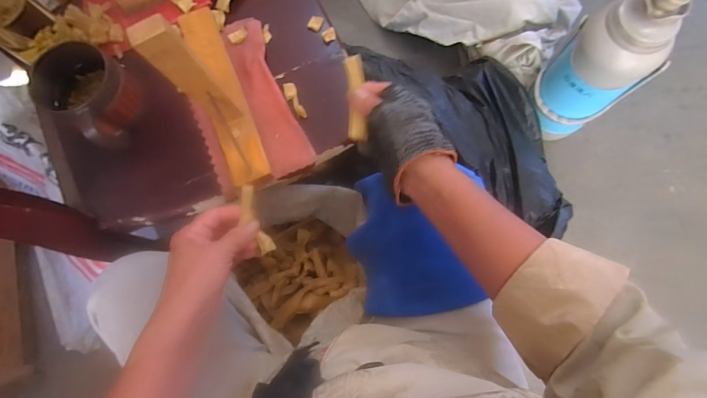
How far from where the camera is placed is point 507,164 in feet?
2.349

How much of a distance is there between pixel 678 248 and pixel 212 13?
117.5cm

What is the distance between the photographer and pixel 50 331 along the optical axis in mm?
824

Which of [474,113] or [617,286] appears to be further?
[474,113]

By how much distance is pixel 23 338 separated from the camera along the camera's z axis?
2.551 ft

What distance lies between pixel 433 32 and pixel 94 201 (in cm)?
81.1

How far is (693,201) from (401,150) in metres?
0.970

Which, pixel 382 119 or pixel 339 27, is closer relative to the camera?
pixel 382 119

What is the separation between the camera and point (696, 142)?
87.2 centimetres

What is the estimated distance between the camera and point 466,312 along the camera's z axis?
0.372 metres

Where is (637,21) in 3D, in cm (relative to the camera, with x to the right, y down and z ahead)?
(46.2, -29.0, 55.0)

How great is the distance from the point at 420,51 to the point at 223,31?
63.9 cm

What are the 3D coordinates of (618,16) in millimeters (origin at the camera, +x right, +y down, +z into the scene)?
(448, -307, 569)

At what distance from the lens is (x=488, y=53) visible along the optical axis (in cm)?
80.0

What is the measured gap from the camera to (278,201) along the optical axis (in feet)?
1.714

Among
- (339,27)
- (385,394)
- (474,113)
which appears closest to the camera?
(385,394)

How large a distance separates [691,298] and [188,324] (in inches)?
46.16

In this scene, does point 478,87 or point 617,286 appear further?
point 478,87

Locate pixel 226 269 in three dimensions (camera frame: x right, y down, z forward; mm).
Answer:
(-124, 69, 327)

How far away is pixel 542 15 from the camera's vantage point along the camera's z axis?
2.608 ft

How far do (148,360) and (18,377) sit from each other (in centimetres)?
66.5

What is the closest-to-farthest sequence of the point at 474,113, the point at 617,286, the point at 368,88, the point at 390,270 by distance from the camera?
the point at 617,286 < the point at 368,88 < the point at 390,270 < the point at 474,113

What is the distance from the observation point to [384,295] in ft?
1.346
